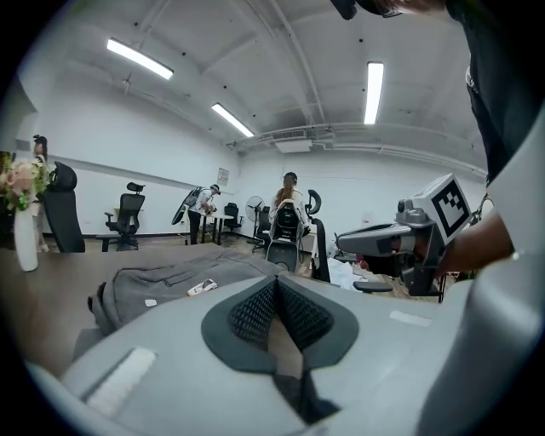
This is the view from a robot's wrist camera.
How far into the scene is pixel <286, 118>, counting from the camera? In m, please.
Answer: 2.787 metres
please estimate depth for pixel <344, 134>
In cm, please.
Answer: 257.5 centimetres
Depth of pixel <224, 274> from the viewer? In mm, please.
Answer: 320 millimetres
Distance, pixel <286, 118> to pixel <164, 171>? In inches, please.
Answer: 124.9 inches
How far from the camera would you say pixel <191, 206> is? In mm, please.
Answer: 2249 millimetres
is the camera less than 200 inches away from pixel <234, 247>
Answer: yes
